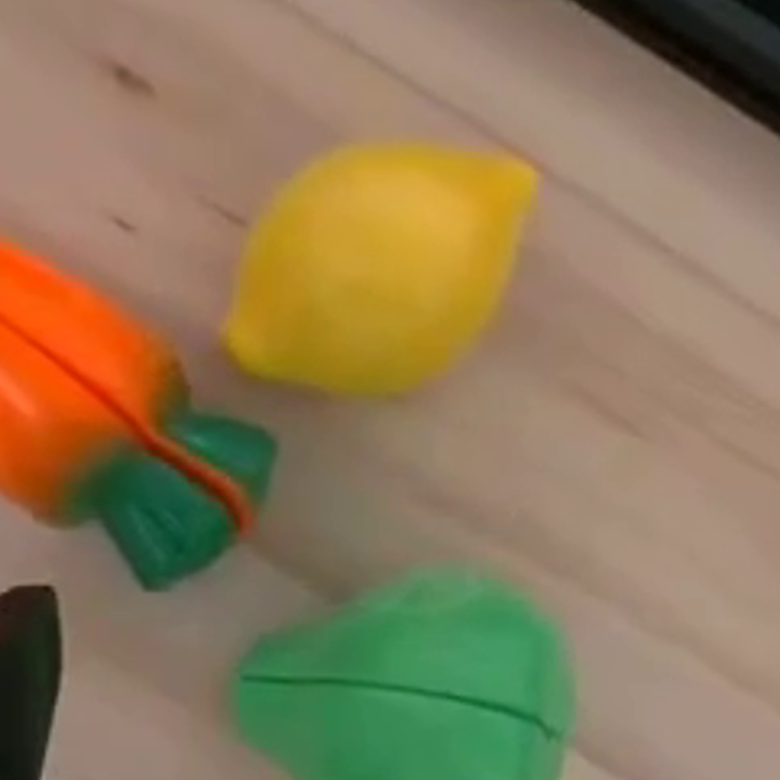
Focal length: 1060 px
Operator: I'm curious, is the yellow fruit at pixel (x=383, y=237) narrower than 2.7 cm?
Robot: No.
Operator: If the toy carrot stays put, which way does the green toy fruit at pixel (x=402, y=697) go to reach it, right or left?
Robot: Left.
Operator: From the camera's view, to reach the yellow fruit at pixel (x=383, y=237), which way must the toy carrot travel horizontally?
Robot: Right.
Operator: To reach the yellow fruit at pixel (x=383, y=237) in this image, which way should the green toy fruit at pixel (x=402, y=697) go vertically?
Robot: Up.
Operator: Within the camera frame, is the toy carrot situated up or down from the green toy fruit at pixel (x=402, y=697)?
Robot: Up.
